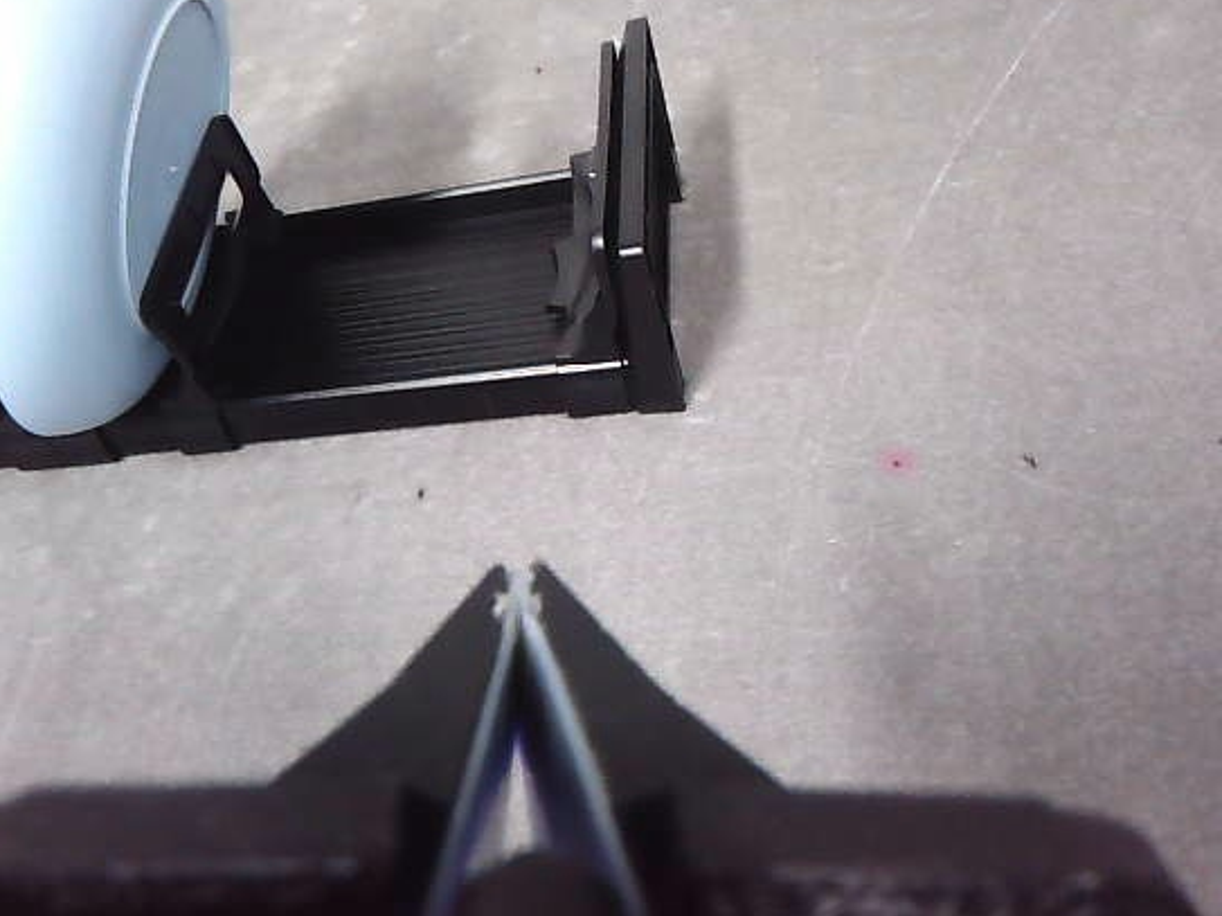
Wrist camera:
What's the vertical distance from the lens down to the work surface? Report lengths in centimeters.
28.5 cm.
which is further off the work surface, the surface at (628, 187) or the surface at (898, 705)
The surface at (628, 187).
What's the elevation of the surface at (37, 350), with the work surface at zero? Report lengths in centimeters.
10.4 cm.
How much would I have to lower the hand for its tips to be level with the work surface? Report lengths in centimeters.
16.8 cm.
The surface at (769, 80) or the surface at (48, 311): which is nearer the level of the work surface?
The surface at (769, 80).
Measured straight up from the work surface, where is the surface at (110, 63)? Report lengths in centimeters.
15.4 cm.
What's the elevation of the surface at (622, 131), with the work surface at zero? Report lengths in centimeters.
7.6 cm.
